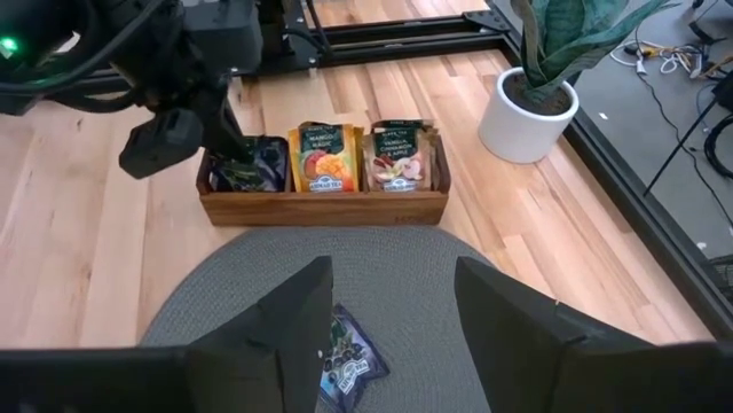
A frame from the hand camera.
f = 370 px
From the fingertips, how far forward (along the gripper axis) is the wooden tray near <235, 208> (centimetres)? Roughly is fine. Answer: It's 25 centimetres.
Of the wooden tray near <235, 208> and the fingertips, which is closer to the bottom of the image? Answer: The fingertips are nearer the bottom of the image than the wooden tray near <235, 208>.
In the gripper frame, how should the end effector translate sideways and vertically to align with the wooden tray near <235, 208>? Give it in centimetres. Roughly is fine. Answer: It's 14 centimetres to the left and 7 centimetres down in the gripper's frame.
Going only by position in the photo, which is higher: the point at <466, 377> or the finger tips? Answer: The finger tips are higher in the photo.
